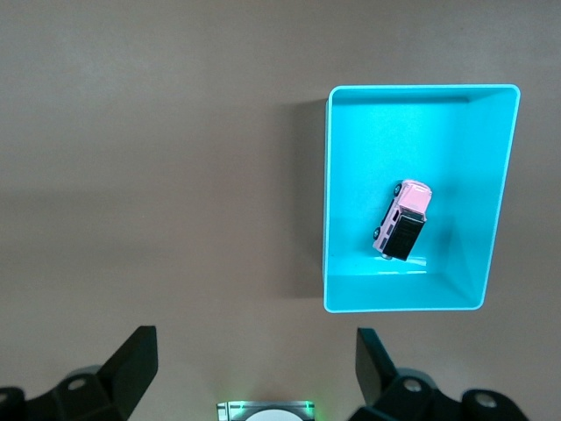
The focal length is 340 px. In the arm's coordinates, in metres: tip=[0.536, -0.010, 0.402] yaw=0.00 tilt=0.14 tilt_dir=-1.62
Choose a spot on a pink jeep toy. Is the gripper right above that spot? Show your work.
Pink jeep toy: pixel (396, 234)
Going straight down, the gripper lands at: (274, 188)
Offset right in the image ≈ 0.176 m
Offset up in the image ≈ -0.058 m
Image right, in the arm's axes = (cos(yaw), sin(yaw)) = (cos(0.00), sin(0.00)) = (1.000, 0.000)
Image up, in the arm's axes = (-sin(yaw), cos(yaw)) = (0.000, 1.000)
Move = offset right × image right + offset up × image up = 0.176 × (1.000, 0.000) + (-0.058) × (0.000, 1.000) = (0.176, -0.058) m
Goal = tip + move = (0.536, -0.010) + (0.176, -0.058) = (0.712, -0.068) m
Distance to move = √(0.176² + (-0.058)²) = 0.185 m
Lined up (within 0.02 m)? 0.185 ≥ 0.02, so no
